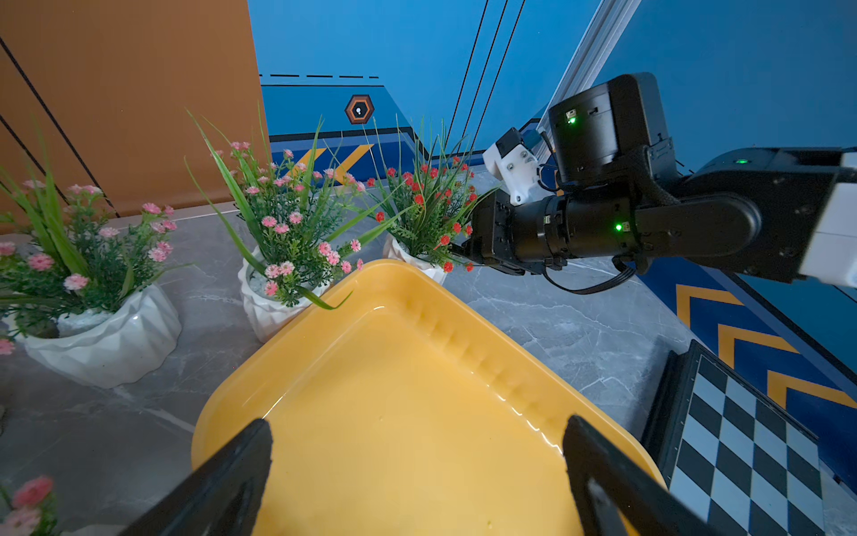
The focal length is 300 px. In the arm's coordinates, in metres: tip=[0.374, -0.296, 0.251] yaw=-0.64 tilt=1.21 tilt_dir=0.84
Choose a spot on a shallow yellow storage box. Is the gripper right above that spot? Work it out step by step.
Shallow yellow storage box: pixel (418, 416)
Where the gripper would land: (355, 507)
Offset right in the image ≈ 0.055 m
Offset up in the image ≈ 0.073 m
Image right, in the arm's axes = (cos(yaw), sin(yaw)) = (cos(-0.64), sin(-0.64)) = (0.802, -0.597)
Image up, in the arm's axes = (-sin(yaw), cos(yaw)) = (0.597, 0.802)
Move = offset right · image right + offset up · image up = 0.055 · (0.802, -0.597) + 0.073 · (0.597, 0.802) = (0.088, 0.026) m
Goal = tip + move = (0.374, -0.296) + (0.088, 0.026) = (0.462, -0.270) m
Length of the move = √(0.088² + 0.026²) = 0.092 m
Lined up (within 0.02 m)? 0.092 ≥ 0.02, so no
